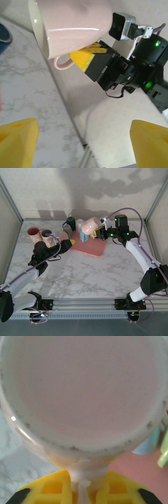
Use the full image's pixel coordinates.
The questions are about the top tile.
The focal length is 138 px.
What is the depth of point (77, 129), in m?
0.804
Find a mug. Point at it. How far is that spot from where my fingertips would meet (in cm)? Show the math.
Where the fingertips would meet: pixel (84, 126), depth ≈ 9.5 cm
Mug: pixel (73, 24), depth ≈ 16.1 cm
Forward = object depth - fingertip depth = 16.1 - 9.5 = 6.6 cm
Right of the fingertips ≈ -1.3 cm
Down from the fingertips ≈ -9.9 cm
Total distance = sqrt(forward^2 + right^2 + down^2) = sqrt(6.6^2 + (-1.3)^2 + (-9.9)^2) = 12.0 cm
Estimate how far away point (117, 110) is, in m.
0.744
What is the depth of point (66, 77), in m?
0.812
